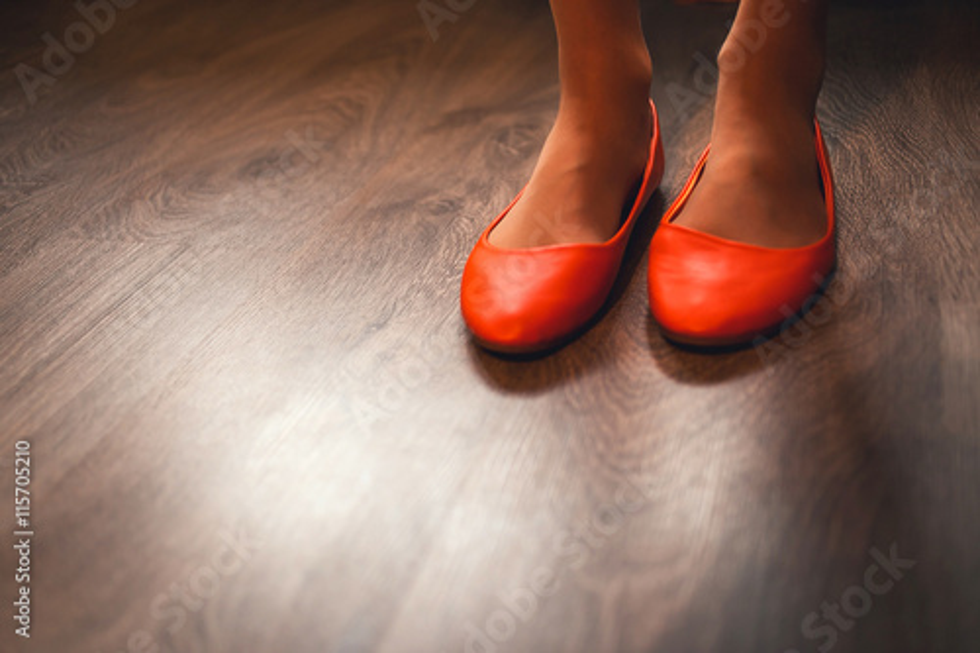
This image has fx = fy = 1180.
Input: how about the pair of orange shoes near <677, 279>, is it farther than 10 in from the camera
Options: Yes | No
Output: Yes
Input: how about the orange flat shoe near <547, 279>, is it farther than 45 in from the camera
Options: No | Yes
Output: No
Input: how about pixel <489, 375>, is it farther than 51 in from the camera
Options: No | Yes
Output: No
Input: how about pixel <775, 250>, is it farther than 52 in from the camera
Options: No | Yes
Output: No
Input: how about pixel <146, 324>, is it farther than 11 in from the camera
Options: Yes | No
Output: Yes
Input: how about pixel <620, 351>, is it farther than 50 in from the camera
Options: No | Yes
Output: No
